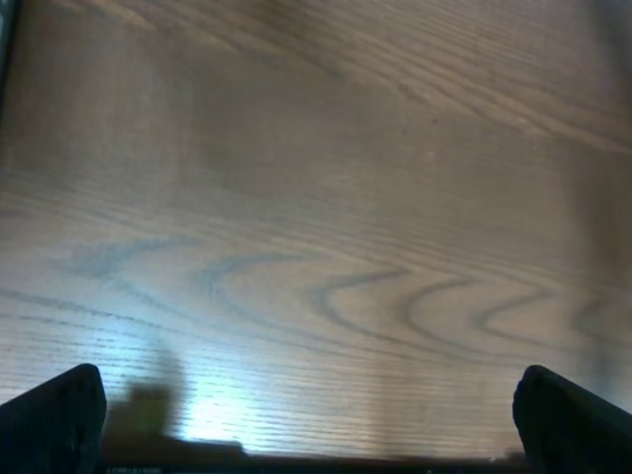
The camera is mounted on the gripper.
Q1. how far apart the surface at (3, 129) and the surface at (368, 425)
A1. It's about 44.2 cm.

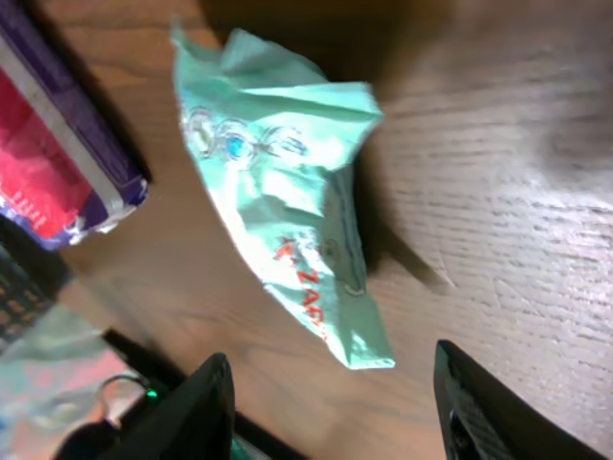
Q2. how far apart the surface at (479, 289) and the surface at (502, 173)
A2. It's about 4.6 cm.

